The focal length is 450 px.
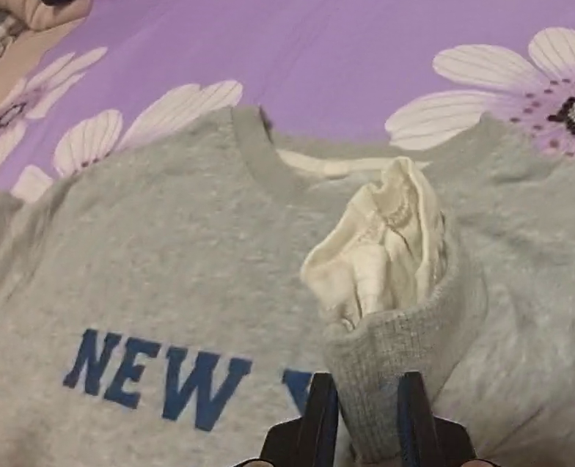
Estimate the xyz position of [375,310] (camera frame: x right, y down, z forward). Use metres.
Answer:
(0.023, 0.020, 0.115)

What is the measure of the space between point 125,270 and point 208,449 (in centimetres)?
11.1

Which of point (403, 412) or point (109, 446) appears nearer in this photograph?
point (403, 412)

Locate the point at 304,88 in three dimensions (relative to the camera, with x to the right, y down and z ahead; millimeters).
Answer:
(9, -103, 312)

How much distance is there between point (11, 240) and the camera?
27.1cm

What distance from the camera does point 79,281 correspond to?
24.0 cm

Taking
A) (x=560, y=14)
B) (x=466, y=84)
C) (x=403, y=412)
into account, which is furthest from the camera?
(x=560, y=14)

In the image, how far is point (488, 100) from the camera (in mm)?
258

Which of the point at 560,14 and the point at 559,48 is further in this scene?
the point at 560,14

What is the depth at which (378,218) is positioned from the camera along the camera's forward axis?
13.2cm

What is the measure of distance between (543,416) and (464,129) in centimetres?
17.0

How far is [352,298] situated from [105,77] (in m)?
0.421

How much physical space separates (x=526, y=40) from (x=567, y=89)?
71mm

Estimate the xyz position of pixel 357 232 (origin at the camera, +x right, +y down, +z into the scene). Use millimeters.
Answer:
(20, 0, 131)

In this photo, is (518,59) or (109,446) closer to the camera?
(109,446)

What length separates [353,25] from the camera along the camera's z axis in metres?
0.361

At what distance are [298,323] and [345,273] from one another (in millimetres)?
71

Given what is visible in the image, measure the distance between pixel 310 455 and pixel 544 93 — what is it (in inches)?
10.69

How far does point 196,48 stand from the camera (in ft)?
1.352

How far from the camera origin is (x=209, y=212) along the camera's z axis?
9.62 inches

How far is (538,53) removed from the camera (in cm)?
28.2

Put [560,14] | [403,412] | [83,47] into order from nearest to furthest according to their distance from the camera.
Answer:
[403,412], [560,14], [83,47]

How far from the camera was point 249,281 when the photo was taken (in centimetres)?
20.8
